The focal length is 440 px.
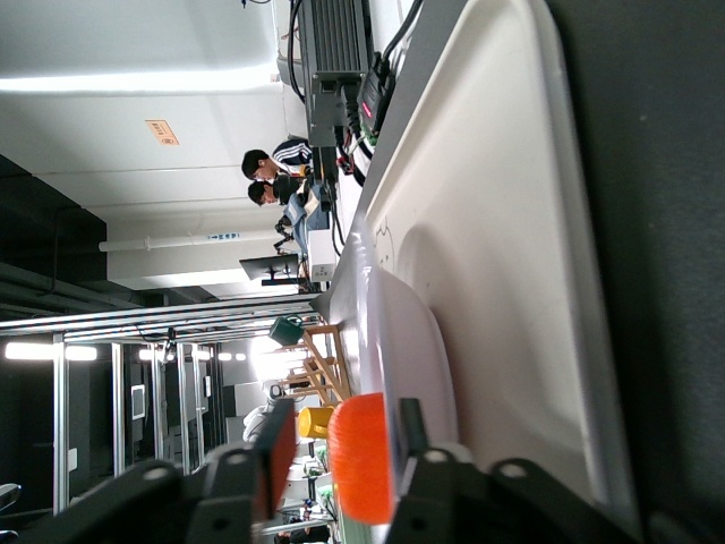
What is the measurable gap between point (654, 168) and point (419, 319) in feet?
0.423

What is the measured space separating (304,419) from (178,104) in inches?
134.12

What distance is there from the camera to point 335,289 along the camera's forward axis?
3.397 feet

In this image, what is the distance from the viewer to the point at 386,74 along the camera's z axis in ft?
1.126

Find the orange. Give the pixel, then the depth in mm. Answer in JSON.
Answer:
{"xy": [360, 453], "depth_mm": 212}

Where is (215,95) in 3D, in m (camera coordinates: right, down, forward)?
(-1.221, -1.440, 3.530)

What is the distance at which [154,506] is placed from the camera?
0.335 ft

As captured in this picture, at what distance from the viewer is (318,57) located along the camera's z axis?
0.413 metres

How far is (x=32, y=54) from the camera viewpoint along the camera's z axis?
303.7 centimetres

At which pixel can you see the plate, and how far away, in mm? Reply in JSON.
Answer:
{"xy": [397, 329], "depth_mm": 196}

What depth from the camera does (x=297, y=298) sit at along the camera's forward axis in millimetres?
1471

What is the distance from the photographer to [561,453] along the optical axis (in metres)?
0.127

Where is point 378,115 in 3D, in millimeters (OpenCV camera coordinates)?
(10, -134, 369)

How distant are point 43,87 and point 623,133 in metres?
4.201

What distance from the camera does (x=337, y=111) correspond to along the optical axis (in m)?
0.499

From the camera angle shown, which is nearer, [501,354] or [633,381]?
[633,381]

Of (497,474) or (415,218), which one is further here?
(415,218)

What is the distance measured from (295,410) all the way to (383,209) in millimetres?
228
